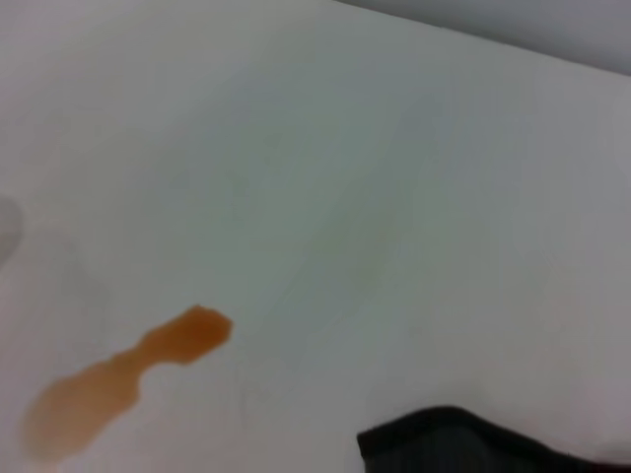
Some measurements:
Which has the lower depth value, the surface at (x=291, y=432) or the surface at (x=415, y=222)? the surface at (x=291, y=432)
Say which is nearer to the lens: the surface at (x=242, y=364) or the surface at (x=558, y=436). the surface at (x=558, y=436)
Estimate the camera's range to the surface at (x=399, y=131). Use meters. 0.364 m
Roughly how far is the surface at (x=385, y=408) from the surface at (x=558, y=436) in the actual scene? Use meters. 0.073 m
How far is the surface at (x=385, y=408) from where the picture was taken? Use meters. 0.270 m
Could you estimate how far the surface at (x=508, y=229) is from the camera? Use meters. 0.311 m
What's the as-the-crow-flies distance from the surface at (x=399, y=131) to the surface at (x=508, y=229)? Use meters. 0.094 m
